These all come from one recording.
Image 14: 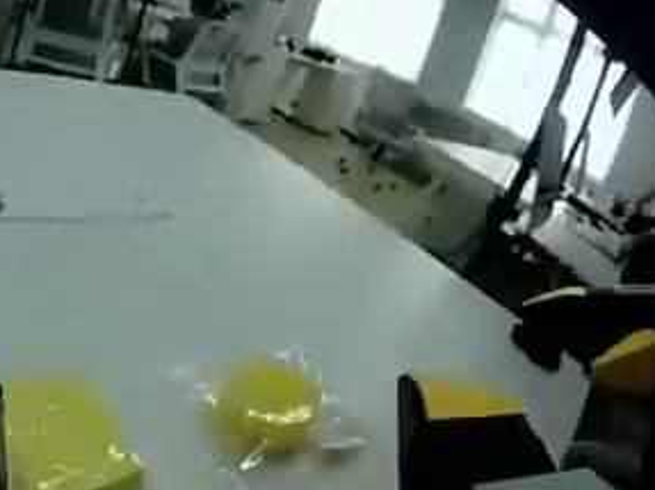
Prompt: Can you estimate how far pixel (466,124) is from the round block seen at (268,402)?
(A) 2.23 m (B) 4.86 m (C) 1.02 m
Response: B

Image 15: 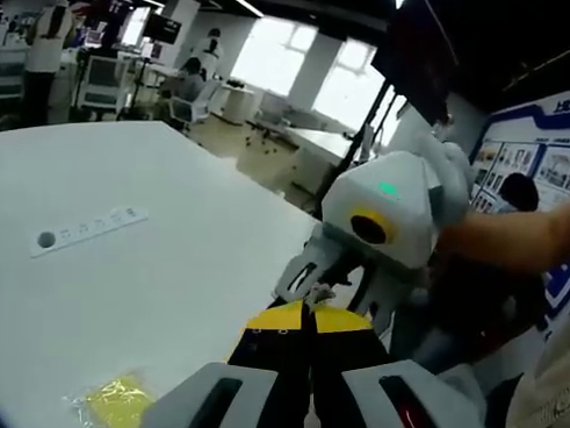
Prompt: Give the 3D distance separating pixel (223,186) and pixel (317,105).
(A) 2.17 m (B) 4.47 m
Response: B

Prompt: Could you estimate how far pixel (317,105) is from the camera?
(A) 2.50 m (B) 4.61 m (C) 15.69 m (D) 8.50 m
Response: B

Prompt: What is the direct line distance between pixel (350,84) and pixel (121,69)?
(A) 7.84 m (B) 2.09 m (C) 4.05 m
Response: C

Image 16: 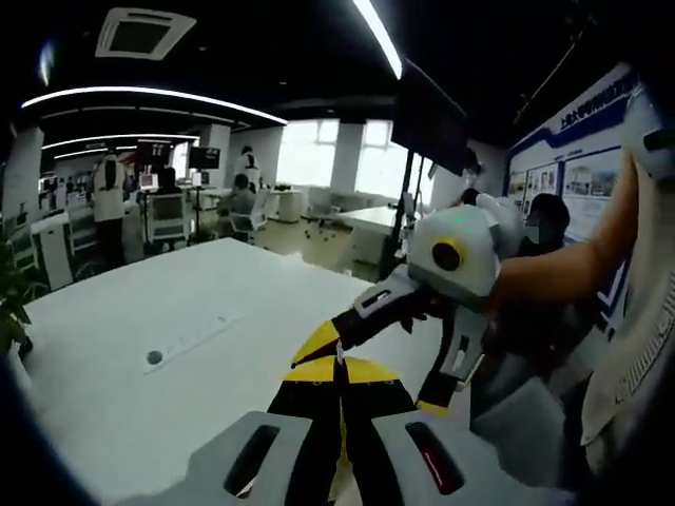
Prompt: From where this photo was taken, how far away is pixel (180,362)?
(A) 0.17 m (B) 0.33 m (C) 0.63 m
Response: B

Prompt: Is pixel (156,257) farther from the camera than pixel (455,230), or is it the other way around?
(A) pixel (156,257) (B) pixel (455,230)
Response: A

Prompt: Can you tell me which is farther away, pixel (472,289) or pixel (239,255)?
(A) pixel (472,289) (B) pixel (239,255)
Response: B

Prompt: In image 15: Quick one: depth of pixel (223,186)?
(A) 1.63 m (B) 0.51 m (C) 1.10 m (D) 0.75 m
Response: D

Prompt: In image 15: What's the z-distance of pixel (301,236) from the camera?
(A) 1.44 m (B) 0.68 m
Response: B

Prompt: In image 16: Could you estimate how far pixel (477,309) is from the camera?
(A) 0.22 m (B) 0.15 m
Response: B

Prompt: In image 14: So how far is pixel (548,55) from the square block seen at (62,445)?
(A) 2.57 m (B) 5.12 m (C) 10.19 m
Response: B

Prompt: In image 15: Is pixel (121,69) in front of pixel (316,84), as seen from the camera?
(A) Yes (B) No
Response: A

